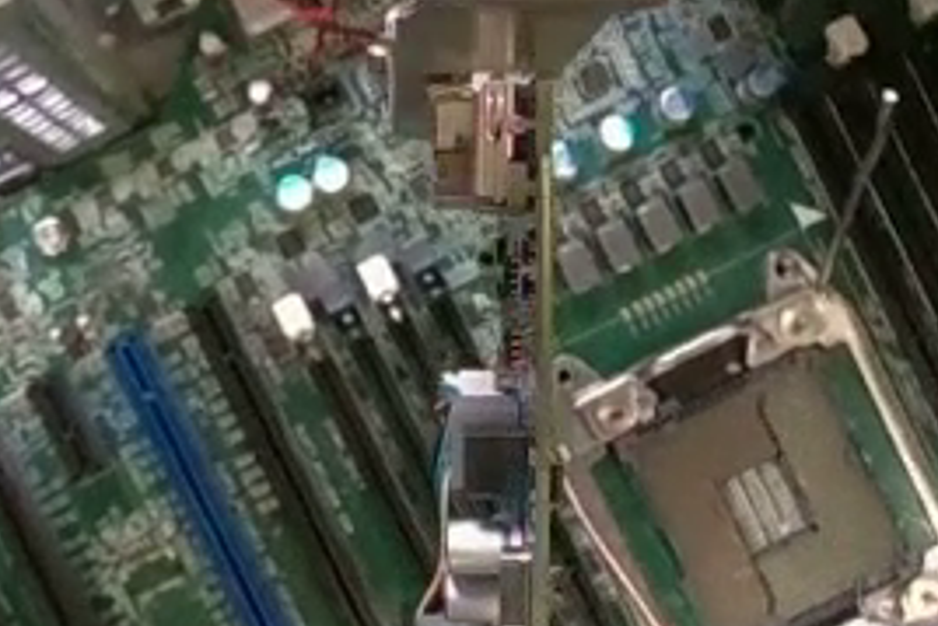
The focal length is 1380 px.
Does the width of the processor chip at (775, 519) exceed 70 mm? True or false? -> false
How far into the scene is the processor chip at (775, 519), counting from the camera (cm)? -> The camera is 31.7 cm from the processor chip at (775, 519).
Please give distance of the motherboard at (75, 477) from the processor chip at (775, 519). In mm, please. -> Just about 161 mm.
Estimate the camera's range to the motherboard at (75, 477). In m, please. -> Around 0.314 m.
